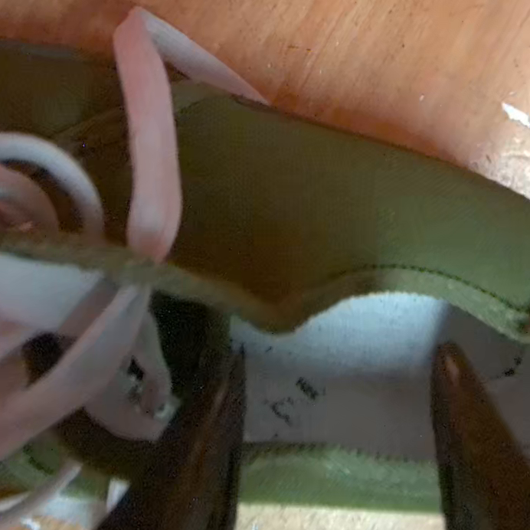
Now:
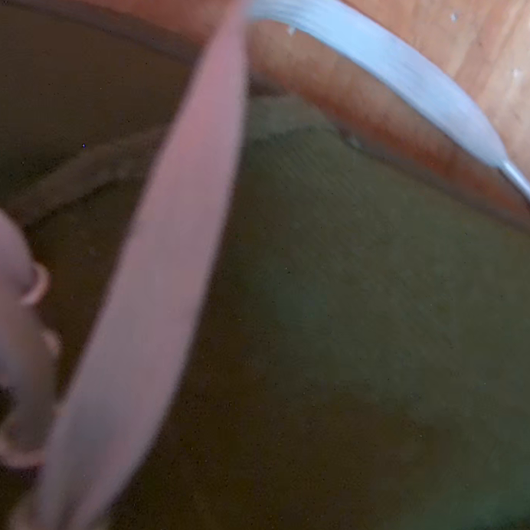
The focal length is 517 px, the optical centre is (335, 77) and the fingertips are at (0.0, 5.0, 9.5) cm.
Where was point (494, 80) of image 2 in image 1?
[297, 107]
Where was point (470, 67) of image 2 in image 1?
[281, 99]
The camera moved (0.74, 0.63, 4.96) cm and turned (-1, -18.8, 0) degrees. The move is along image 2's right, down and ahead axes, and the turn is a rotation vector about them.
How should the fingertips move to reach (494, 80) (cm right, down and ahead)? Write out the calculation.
Same point in image 1: (297, 107)
Lens distortion: small
Without the rotation = (297, 107) rotated by (1, 18.8, 0) degrees = (470, 99)
Parallax in x = 470 − 494 = -24 px
Pixels from centre = 470 − 335 = 135 px
Depth = (focal length × move right − pixels from centre × move ahead) ÷ parallax = (517 × 0.74 − 135 × 4.96) ÷ (-24) = (382.58 − 669.6) ÷ (-24) = -287.02 ÷ (-24) = 12.0 cm
Right of the camera = (x − centre x) × depth ÷ focal length = (494 − 335) × 12.0 ÷ 517 = 3.7 cm
Down from the camera = (y − centre y) × depth ÷ focal length = (80 − 77) × 12.0 ÷ 517 = 0.1 cm
From the fingertips = (right, down, depth) − fingertips = (3.7, 0.1, 12.0) − (0.0, 5.0, 9.5) = (3.7, -4.9, 2.5) cm
Between the fingers? no
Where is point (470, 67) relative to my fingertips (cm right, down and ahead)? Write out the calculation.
Same point in image 1: (281, 99)
Lens distortion: small, but non-square pixels can throw off triangulation
Estimated depth ≈ 11.6 cm
Right of the camera = (x − centre x) × depth ÷ focal length = (470 − 335) × 11.6 ÷ 517 = 3.0 cm
Down from the camera = (y − centre y) × depth ÷ focal length = (67 − 77) × 11.6 ÷ 517 = -0.2 cm
From the fingertips = (right, down, depth) − fingertips = (3.0, -0.2, 11.6) − (0.0, 5.0, 9.5) = (3.0, -5.2, 2.1) cm
Between the fingers? no
